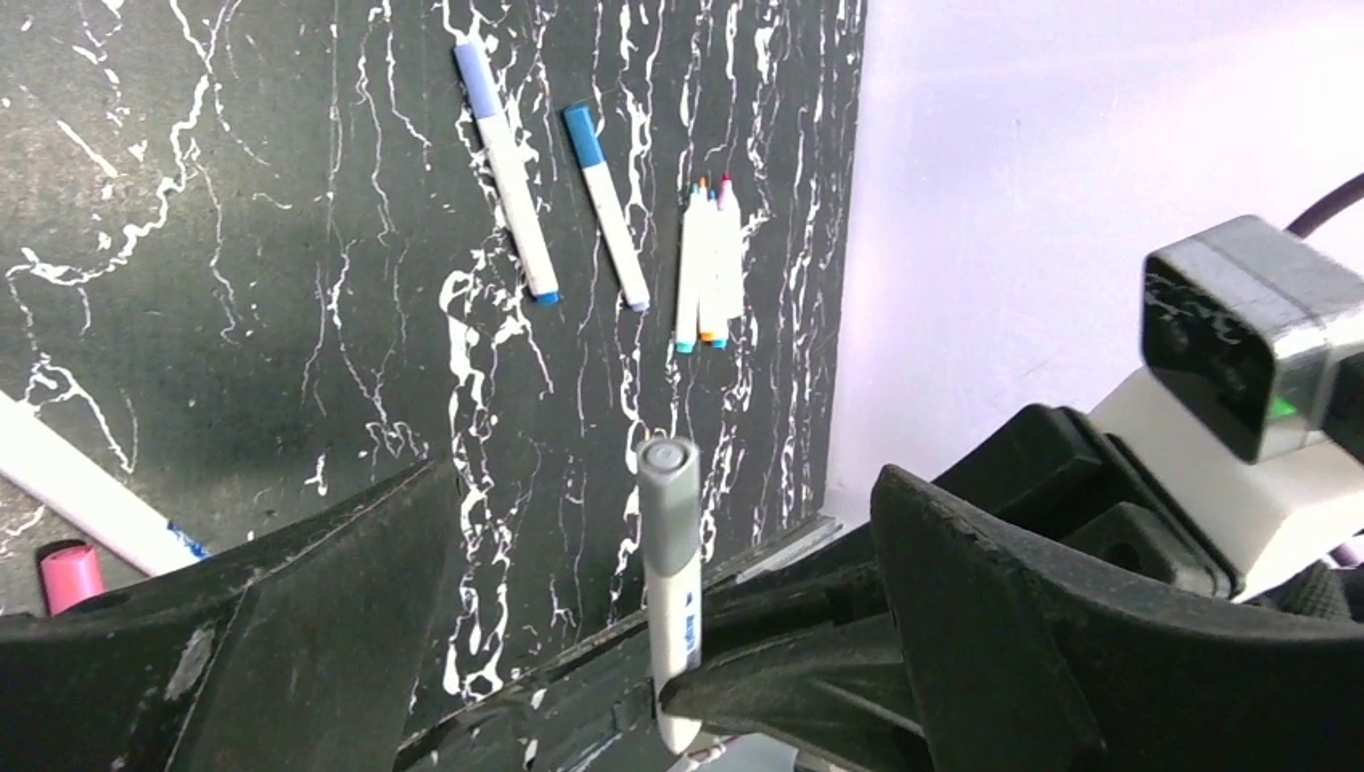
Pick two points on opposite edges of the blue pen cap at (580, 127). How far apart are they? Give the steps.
Physical span ≈ 3.0 cm
Edges: (574, 107), (593, 165)
Span in the image = sqrt((593 - 574)^2 + (165 - 107)^2) = 61 px
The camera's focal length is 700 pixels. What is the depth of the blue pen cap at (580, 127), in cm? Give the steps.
Distance = focal length * physical span / span in the image = 700 * 3.0 / 61 = 34.4 cm
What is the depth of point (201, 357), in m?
0.226
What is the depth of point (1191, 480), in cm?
16.1
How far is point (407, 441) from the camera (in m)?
0.299
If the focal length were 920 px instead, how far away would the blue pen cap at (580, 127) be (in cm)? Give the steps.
Distance = focal length * physical span / span in the image = 920 * 3.0 / 61 = 45.2 cm
